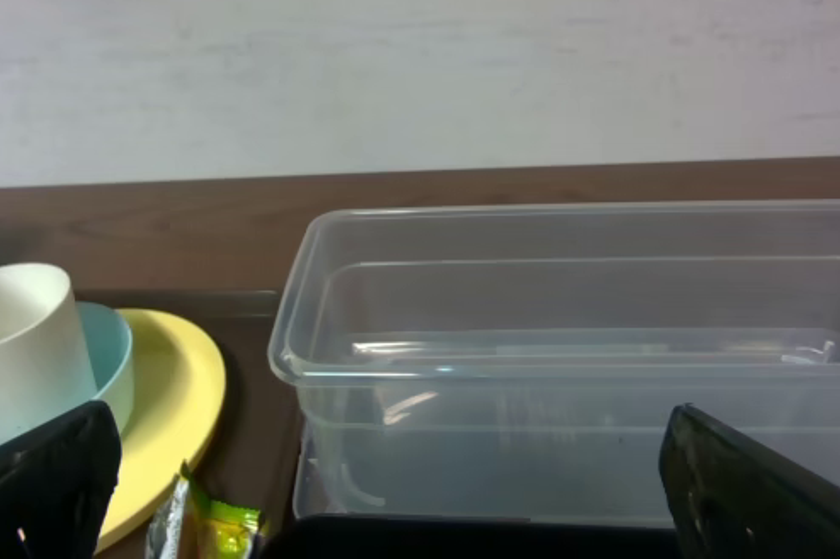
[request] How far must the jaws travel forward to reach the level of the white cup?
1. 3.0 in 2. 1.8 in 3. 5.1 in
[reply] 3.
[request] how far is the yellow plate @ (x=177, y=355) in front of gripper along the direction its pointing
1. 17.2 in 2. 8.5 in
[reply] 2.
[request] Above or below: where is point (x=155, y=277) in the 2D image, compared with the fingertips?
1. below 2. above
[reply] 2.
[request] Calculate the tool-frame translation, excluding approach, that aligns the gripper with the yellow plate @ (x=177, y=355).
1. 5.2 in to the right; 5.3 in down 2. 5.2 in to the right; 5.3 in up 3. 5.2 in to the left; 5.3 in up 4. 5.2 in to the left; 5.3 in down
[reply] 4.
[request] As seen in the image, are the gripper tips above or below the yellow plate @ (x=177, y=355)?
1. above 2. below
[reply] 2.
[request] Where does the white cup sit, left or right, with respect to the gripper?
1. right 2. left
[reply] 2.
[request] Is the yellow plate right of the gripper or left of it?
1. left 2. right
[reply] 1.
